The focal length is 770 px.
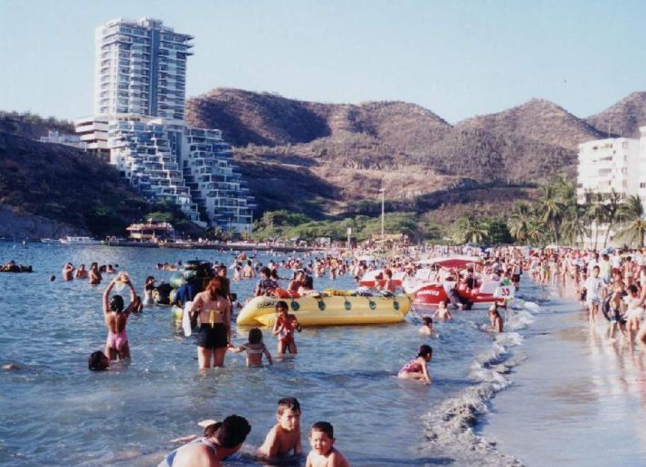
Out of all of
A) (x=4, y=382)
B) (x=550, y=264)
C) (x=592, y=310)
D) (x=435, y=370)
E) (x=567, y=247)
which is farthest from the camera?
(x=567, y=247)

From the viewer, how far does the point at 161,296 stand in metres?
21.2

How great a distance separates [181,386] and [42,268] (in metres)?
43.0

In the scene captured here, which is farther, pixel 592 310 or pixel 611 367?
pixel 592 310

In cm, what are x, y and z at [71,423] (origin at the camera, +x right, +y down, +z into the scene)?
(-271, 204, 825)

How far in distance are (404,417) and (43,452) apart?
13.1 ft

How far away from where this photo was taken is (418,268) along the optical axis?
3754 cm

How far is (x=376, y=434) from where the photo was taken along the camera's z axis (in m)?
8.15

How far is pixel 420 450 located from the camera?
748cm

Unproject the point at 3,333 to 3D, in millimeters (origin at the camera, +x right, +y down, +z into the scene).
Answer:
(-6782, 2121, 16269)

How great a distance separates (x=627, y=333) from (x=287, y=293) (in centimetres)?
741

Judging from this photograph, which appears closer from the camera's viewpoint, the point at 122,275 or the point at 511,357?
the point at 122,275

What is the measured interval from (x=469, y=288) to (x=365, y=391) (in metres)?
14.9

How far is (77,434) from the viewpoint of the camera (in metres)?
7.79

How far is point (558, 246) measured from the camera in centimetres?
7539

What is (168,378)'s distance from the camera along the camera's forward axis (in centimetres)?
1077

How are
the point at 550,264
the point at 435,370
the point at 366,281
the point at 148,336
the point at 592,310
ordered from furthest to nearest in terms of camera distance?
the point at 550,264 → the point at 366,281 → the point at 592,310 → the point at 148,336 → the point at 435,370

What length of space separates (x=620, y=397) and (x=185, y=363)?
6440mm

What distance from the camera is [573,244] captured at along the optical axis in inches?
3074

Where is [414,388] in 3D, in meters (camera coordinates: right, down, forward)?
(1.28, 2.16, 10.65)

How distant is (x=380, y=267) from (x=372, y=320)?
29.9 meters

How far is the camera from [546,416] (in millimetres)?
8553
